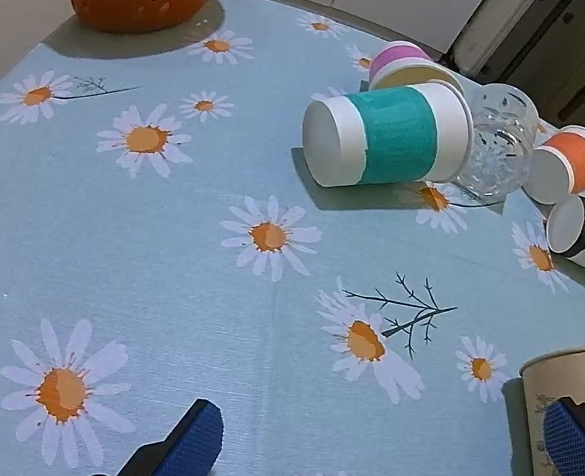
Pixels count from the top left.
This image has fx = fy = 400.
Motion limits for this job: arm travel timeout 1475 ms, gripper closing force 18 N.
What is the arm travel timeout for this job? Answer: The arm travel timeout is 1475 ms.
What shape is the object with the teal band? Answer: Roughly cylindrical, like a cup
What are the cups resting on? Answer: They are on a light blue surface printed with white daisies.
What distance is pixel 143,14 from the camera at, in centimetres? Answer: It's 28.2 centimeters away.
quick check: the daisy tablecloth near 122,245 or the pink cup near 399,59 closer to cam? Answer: Closer: the daisy tablecloth
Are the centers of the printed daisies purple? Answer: No, they are orange
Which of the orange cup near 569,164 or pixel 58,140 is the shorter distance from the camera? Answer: Pixel 58,140 is nearer the lens.
